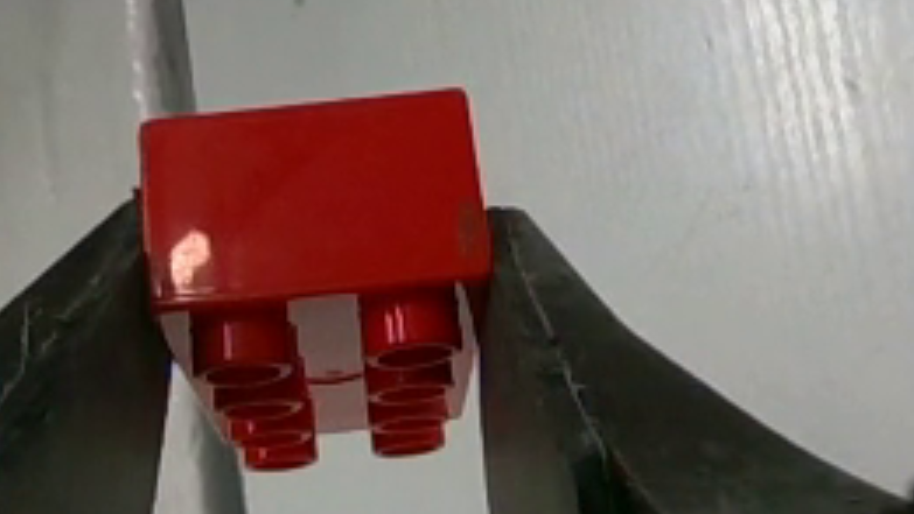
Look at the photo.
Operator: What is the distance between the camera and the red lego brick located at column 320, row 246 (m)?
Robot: 0.12 meters
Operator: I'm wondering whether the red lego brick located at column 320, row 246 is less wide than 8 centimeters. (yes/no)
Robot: yes
